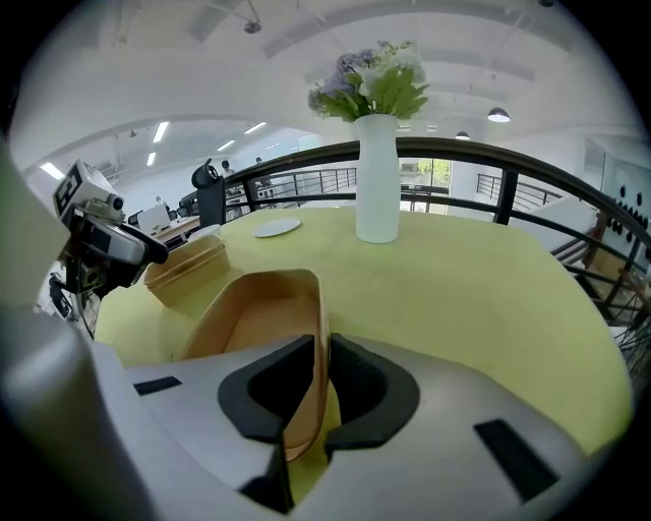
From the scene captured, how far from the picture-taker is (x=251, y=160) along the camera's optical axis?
4187 millimetres

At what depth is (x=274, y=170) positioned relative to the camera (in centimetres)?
78.0

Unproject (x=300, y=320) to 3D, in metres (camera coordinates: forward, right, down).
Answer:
(0.154, -0.024, 0.066)

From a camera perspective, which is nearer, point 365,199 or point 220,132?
point 365,199

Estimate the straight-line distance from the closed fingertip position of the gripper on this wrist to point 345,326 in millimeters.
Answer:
61

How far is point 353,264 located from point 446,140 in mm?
582

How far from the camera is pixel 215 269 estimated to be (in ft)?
0.82

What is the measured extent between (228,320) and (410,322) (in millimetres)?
198

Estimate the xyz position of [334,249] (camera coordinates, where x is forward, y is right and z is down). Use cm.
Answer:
(29.9, 2.1, -1.4)

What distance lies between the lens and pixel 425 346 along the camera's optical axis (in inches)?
4.70

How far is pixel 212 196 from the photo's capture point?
0.88 m

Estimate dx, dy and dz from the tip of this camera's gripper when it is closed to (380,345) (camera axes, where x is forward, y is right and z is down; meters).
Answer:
(-0.023, 0.042, 0.001)

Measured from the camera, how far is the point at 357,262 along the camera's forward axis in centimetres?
25.4

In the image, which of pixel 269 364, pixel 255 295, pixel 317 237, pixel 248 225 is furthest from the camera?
pixel 248 225

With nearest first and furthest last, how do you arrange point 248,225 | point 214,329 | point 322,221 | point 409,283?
point 214,329
point 409,283
point 322,221
point 248,225

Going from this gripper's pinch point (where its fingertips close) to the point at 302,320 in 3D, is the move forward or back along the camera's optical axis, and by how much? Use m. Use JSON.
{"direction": "forward", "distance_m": 0.048}

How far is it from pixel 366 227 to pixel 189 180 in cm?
539.1

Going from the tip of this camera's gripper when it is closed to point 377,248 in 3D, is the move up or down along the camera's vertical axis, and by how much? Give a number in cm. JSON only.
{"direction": "up", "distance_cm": 6.9}

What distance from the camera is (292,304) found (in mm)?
168

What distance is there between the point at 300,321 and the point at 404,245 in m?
0.24

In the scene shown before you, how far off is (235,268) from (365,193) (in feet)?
0.96

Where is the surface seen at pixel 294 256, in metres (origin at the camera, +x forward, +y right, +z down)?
(0.293, -0.056, 0.000)

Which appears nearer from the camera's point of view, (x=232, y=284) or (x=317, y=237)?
(x=232, y=284)

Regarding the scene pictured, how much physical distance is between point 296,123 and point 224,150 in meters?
2.45

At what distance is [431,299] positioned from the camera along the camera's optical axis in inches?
6.48

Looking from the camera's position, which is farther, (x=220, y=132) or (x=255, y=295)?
(x=220, y=132)

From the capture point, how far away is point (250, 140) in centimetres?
387.3
